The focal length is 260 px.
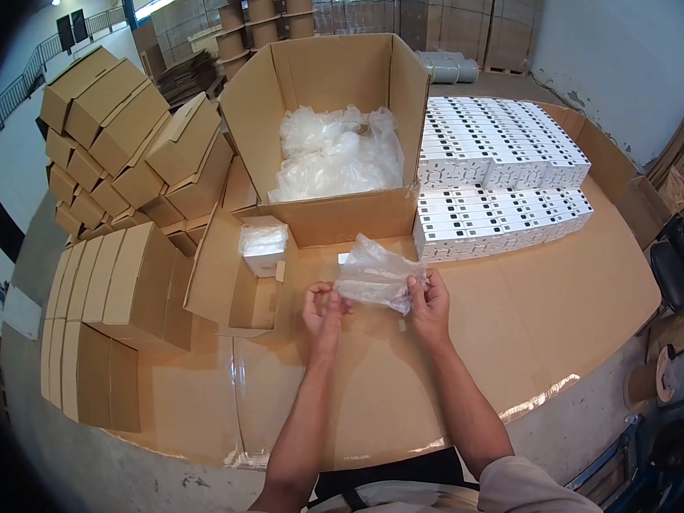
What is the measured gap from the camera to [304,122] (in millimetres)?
522

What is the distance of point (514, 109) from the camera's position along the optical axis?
57.1 cm

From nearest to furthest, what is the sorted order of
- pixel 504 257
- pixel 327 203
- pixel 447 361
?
1. pixel 447 361
2. pixel 327 203
3. pixel 504 257

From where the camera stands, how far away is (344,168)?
0.546 meters

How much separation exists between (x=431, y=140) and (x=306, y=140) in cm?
28.0

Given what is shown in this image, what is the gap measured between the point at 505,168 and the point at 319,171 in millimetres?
418

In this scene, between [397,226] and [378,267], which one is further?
[397,226]

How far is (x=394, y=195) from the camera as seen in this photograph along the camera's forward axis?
1.532 feet

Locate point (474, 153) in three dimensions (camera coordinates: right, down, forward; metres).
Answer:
(0.276, -0.216, 0.471)

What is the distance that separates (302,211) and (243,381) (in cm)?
35.1

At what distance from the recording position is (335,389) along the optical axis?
42.6 centimetres

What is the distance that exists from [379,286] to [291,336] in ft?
0.647

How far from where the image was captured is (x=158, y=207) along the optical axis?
0.505 metres

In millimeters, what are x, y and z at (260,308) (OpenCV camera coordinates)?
(-170, 108, 518)

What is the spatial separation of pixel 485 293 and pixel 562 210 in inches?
11.95

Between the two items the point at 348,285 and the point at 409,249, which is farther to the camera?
the point at 409,249

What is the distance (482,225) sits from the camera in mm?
478

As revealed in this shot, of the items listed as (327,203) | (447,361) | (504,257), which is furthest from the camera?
(504,257)

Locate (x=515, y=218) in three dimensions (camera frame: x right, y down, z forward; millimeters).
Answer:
(376, -79, 479)

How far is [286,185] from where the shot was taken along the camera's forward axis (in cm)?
55.2

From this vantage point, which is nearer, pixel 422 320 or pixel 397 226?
pixel 422 320

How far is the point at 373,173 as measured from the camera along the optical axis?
1.753ft

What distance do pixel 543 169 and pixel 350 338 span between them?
0.592 m
